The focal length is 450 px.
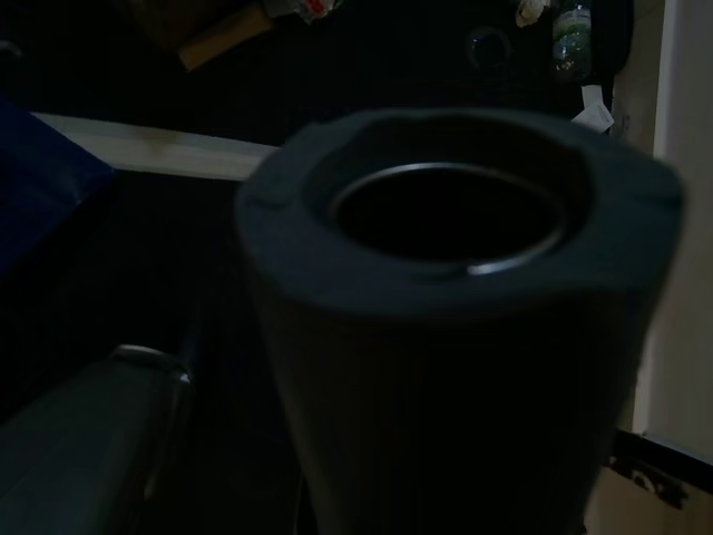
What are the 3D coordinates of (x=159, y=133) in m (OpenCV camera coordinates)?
(-0.228, -0.146, 0.484)

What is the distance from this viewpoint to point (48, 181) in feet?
1.524

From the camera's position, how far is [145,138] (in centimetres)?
48.2

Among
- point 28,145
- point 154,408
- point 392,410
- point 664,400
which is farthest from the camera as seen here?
point 664,400

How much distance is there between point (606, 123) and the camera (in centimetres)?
59.4

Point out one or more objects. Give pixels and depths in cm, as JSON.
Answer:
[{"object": "dark hollow cylinder", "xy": [456, 289], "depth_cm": 5.6}]

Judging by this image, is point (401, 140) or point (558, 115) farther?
point (558, 115)

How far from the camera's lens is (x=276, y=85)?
506mm

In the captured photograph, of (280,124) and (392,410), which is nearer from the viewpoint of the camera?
(392,410)

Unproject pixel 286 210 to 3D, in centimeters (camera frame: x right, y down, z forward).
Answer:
(-1.3, -0.9, 7.0)

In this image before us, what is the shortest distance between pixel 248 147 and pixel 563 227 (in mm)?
478

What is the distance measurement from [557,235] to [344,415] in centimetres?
4.3

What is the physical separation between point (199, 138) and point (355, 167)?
46.5cm

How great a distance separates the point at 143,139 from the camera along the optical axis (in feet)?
1.580

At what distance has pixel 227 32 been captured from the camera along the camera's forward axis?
1.594 ft

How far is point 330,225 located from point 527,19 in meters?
0.609

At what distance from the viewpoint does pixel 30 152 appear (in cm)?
45.8

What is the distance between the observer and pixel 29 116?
1.487ft
